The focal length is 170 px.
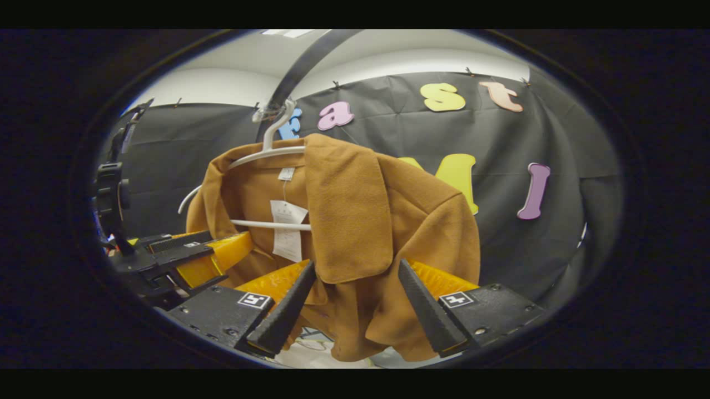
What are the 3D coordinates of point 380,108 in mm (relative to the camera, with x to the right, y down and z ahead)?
(110, -467, 634)

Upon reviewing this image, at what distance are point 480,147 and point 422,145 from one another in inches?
9.47

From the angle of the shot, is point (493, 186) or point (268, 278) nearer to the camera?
point (268, 278)

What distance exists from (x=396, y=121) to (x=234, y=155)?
64.1 cm

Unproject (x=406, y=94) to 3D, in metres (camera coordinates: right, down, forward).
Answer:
(0.227, -0.545, 0.564)

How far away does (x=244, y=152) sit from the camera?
15.6 centimetres

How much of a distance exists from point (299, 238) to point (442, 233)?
5.76 inches

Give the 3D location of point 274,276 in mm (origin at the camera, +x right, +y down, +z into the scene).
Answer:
(-61, 65, 104)

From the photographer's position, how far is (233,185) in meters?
0.175

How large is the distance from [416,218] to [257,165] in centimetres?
18.4

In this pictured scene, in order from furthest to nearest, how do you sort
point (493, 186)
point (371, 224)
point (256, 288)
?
point (493, 186)
point (371, 224)
point (256, 288)

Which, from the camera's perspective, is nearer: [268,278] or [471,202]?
[268,278]

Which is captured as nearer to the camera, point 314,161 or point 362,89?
point 314,161

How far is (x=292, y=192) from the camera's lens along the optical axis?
17.2 centimetres

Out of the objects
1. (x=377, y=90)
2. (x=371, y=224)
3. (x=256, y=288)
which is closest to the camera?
(x=256, y=288)

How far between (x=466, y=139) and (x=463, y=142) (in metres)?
0.023

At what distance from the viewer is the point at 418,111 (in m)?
0.558

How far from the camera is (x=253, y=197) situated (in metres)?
0.182

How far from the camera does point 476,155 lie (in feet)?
1.520

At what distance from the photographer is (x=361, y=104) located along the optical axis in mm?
660

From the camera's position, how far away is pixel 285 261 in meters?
0.191

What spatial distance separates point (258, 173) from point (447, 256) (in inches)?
8.90

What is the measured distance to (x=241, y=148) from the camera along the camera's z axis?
150mm
